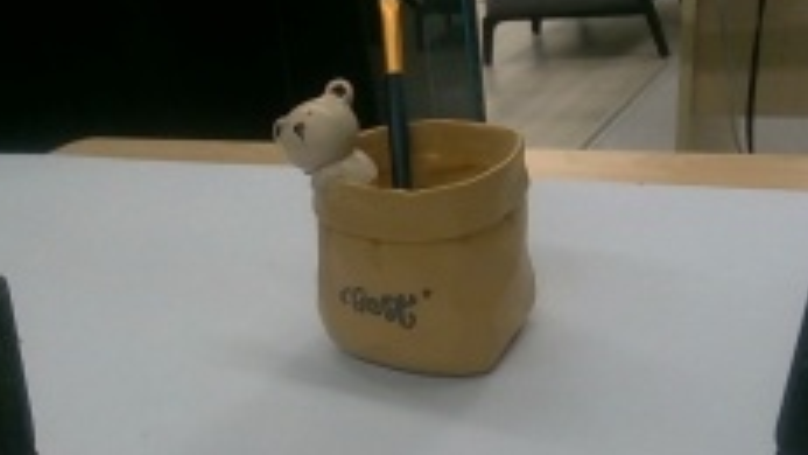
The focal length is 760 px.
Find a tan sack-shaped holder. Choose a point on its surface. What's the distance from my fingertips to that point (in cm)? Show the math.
Where the fingertips would meet: at (408, 366), depth ≈ 11.2 cm
Tan sack-shaped holder: at (424, 267), depth ≈ 26.1 cm
Ahead = object depth − fingertip depth = 26.1 − 11.2 = 14.9 cm
Right of the fingertips ≈ 1.7 cm
Down from the fingertips ≈ -2.5 cm
Distance = √(ahead² + right² + down²) = √(14.9² + 1.7² + (-2.5)²) = 15.2 cm
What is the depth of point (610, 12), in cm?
322.9
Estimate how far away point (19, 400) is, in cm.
8.9
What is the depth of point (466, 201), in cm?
24.8
